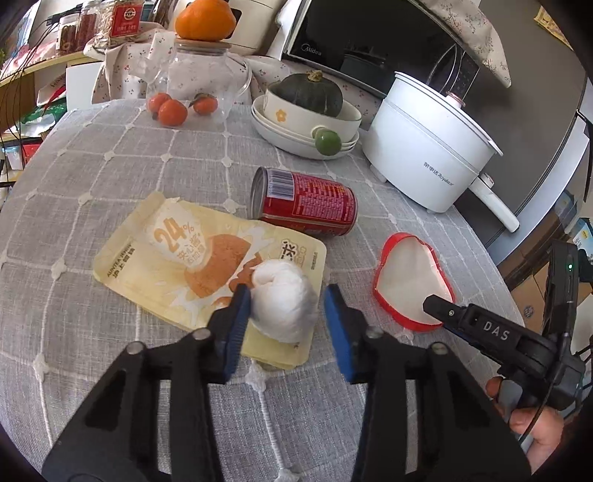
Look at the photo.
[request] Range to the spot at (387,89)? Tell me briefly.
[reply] The camera is separated from the spot at (387,89) by 39.3cm.
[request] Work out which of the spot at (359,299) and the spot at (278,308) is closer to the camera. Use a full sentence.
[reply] Of the spot at (359,299) and the spot at (278,308), the shallower in depth is the spot at (278,308).
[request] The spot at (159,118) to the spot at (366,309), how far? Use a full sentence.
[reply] Going straight from the spot at (159,118) to the spot at (366,309) covers 33.3cm.
